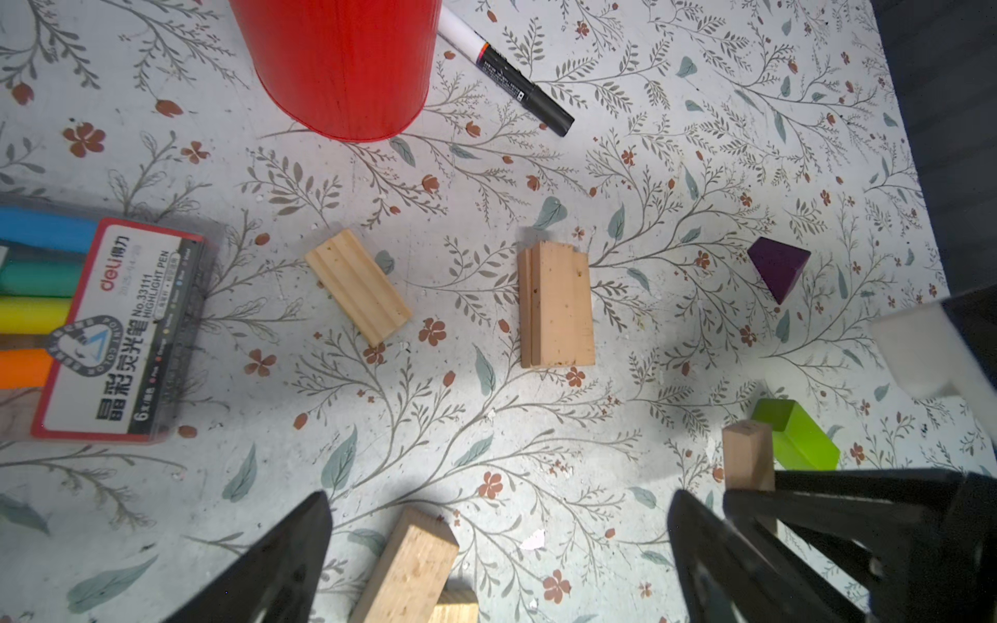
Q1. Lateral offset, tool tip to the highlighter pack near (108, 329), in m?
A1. Left by 0.17 meters.

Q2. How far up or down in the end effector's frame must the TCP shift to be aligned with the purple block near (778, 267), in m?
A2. Down by 0.02 meters.

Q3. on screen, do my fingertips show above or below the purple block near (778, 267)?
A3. Below.

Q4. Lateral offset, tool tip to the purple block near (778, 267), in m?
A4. Right by 0.25 meters.

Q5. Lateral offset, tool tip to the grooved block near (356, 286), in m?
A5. Left by 0.08 meters.

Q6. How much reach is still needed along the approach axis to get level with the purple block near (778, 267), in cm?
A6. 23 centimeters.

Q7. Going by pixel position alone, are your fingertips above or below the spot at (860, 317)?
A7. Below.

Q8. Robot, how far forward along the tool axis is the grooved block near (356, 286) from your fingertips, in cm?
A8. 12 centimeters.

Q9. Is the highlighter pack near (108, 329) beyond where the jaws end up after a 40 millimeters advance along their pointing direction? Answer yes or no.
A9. Yes.

